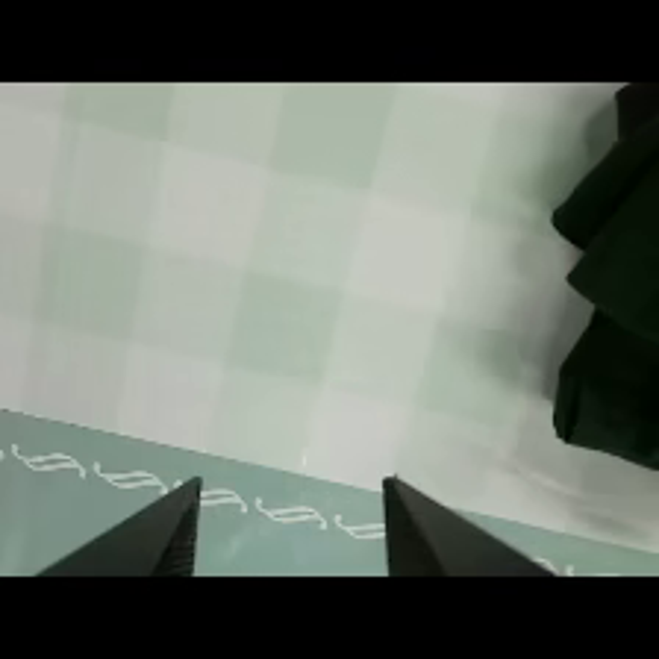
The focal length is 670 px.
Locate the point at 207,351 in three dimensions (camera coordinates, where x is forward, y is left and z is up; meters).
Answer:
(0.290, 0.034, 0.006)

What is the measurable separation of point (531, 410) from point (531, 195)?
0.299 ft

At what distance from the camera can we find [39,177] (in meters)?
0.271

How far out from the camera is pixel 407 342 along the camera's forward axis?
0.287 metres

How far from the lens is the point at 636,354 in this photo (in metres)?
0.265

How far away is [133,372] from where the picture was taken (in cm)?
29.2

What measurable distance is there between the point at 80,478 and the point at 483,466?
0.181 m

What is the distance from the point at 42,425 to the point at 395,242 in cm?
17.2

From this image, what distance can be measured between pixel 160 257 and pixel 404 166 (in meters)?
0.106

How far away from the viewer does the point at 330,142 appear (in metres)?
0.267

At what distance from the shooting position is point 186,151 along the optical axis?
26.8 centimetres

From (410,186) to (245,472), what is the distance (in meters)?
0.142

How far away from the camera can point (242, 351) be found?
0.950ft

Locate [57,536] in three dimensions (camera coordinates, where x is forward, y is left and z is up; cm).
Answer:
(31.2, 10.6, -7.9)

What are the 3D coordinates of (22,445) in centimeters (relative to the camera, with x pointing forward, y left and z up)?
(30.1, 11.8, -3.6)

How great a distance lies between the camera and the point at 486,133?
0.266 meters

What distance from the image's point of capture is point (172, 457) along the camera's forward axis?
0.992 ft
